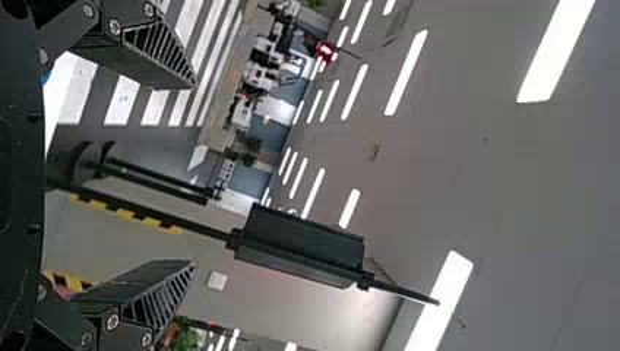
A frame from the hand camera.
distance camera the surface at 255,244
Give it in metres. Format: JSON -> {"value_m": 1.625}
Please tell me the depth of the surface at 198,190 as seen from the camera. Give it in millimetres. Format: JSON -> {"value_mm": 2608}
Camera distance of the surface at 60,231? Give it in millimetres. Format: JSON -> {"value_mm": 2113}
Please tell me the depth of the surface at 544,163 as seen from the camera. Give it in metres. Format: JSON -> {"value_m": 1.889}
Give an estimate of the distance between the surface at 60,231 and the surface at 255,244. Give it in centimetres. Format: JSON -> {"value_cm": 148.3}
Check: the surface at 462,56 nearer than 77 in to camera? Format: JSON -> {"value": false}
